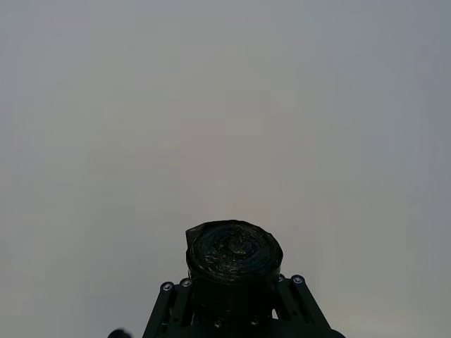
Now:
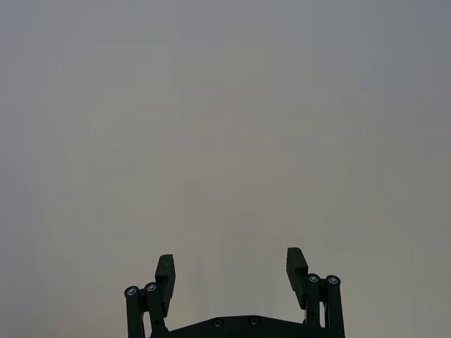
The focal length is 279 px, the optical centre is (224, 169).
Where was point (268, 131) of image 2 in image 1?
[405, 153]
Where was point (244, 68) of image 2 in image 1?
[387, 97]
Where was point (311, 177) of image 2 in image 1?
[445, 198]
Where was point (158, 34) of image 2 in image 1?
[311, 68]
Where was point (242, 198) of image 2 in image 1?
[371, 211]
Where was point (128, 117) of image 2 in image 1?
[277, 135]
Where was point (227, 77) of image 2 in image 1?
[370, 104]
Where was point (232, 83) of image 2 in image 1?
[374, 110]
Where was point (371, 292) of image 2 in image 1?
out of view
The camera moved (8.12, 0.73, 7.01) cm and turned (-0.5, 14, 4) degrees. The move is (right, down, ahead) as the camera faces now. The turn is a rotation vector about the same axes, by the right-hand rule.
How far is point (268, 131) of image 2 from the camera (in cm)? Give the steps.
Match in image 1: (405, 153)
Lens distortion: small
With the camera's turn undone = (405, 153) rotated by (0.5, -14, -4) degrees = (319, 144)
Parallax in x = 319 − 268 = 51 px
Pixels from centre = 319 − 224 = 95 px
Depth = (focal length × move right − pixels from centre × move ahead) ÷ parallax = (279 × 8.12 − 95 × 7.01) ÷ 51 = (2265.48 − 665.95) ÷ 51 = 1599.53 ÷ 51 = 31.4 cm
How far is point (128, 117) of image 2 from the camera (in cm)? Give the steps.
Match in image 1: (277, 135)
Lens distortion: small
With the camera's turn undone = (277, 135) rotated by (0.5, -14, -4) degrees = (206, 132)
Parallax in x = 206 − 128 = 78 px
Pixels from centre = 206 − 224 = -18 px
Depth = (focal length × move right − pixels from centre × move ahead) ÷ parallax = (279 × 8.12 − (-18) × 7.01) ÷ 78 = (2265.48 − (-126.18)) ÷ 78 = 2391.66 ÷ 78 = 30.7 cm
